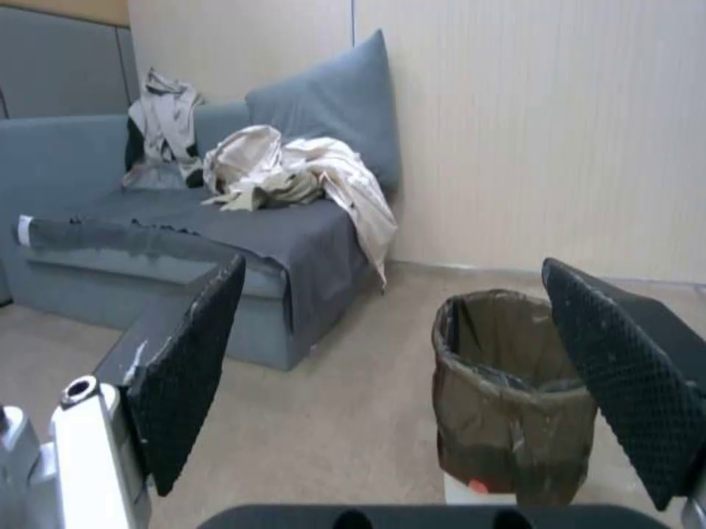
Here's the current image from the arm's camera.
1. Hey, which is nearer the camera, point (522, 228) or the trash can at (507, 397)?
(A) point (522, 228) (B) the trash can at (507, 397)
(B) the trash can at (507, 397)
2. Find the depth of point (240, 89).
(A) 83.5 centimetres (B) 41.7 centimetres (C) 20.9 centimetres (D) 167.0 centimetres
(D) 167.0 centimetres
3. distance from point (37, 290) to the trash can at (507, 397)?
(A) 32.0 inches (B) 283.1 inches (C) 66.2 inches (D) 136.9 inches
(C) 66.2 inches
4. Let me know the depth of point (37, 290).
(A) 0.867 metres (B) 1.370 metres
(B) 1.370 metres
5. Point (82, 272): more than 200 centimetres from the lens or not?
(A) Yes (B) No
(B) No
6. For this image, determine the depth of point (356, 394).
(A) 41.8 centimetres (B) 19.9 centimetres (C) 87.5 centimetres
(C) 87.5 centimetres
